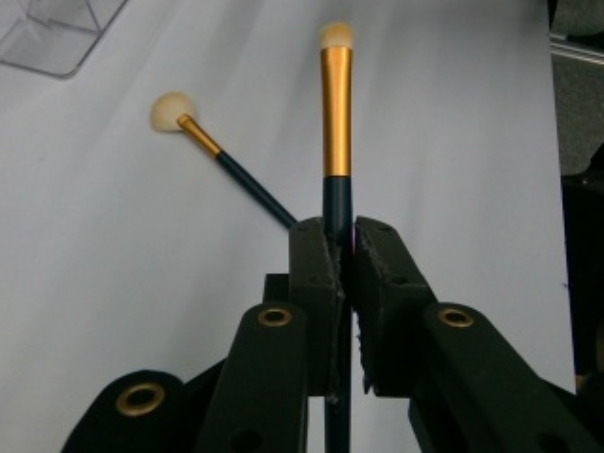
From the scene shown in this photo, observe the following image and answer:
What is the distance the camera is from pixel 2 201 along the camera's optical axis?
8.53 inches

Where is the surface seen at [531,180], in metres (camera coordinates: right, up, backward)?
(0.136, 0.027, -0.242)

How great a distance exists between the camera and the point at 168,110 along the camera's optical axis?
0.239m

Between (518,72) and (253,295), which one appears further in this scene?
(518,72)

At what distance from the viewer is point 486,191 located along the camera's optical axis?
23.6cm

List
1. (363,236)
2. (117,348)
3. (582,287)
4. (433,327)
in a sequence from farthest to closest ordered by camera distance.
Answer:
1. (582,287)
2. (117,348)
3. (363,236)
4. (433,327)

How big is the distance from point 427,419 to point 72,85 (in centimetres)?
27.5

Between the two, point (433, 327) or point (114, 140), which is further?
point (114, 140)

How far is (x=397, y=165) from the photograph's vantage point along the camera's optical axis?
0.789ft

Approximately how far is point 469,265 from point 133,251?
175 mm

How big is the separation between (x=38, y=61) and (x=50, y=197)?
10.2cm

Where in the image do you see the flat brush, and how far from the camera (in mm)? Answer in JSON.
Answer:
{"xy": [336, 114], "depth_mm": 94}

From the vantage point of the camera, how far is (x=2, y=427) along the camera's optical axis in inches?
6.75

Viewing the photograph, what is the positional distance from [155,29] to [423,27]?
0.622ft

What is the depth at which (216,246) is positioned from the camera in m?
0.212

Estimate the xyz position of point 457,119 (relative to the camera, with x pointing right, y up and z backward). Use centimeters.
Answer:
(9.9, 6.8, -25.9)

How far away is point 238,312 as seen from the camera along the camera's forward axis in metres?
0.198

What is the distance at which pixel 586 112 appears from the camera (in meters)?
1.188
